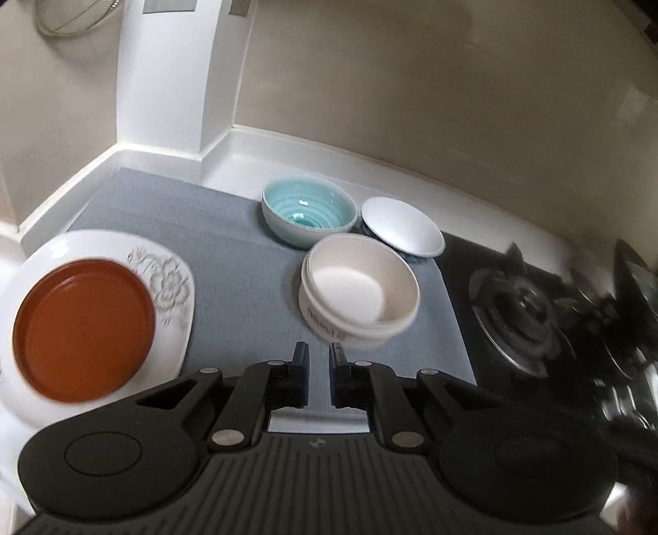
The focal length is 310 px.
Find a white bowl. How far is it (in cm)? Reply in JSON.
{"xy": [398, 223], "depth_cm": 42.0}
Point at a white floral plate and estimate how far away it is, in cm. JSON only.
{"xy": [167, 279], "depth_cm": 25.5}
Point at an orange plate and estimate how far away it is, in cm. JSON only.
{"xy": [85, 322], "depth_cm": 21.0}
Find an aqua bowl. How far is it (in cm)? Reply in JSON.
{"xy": [302, 210], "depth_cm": 41.3}
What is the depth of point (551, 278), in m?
0.56
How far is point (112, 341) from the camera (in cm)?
20.8
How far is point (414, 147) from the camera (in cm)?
51.4
